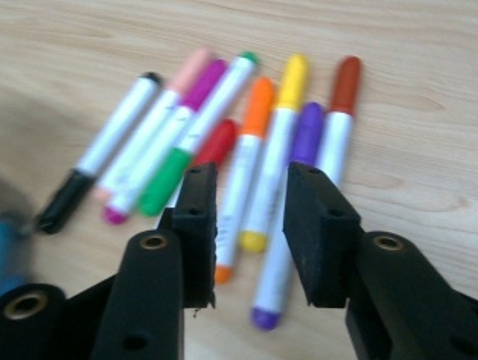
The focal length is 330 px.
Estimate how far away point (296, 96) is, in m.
0.209
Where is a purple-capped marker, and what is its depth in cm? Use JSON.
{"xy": [119, 206], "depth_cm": 20.5}
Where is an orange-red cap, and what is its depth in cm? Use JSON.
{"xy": [347, 78], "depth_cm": 20.6}
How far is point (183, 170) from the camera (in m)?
0.207
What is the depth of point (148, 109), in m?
0.243
